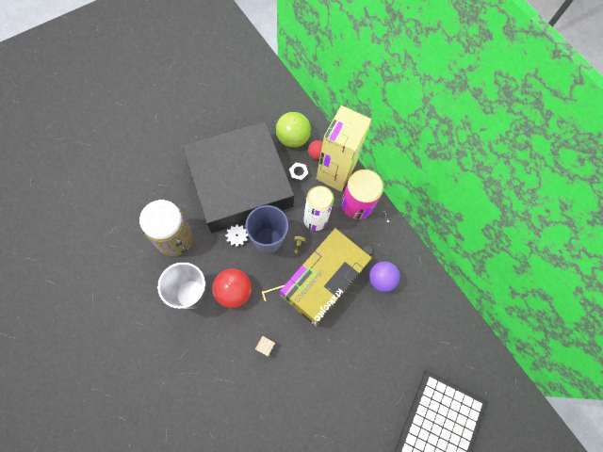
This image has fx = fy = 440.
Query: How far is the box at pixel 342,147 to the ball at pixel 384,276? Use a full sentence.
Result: The straight-line distance between the box at pixel 342,147 and the ball at pixel 384,276 is 27.3 cm.
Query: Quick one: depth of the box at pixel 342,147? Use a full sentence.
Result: The box at pixel 342,147 is at a depth of 84.8 cm.
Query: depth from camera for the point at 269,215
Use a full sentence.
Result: In this image, the depth of the point at 269,215 is roughly 92.3 cm.
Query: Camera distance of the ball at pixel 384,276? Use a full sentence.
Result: The camera's distance to the ball at pixel 384,276 comes out to 89.7 cm.
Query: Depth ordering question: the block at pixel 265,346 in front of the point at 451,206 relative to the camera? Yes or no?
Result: Yes.
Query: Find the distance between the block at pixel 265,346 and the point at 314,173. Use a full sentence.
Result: distance from the block at pixel 265,346 to the point at 314,173 is roughly 40.5 cm
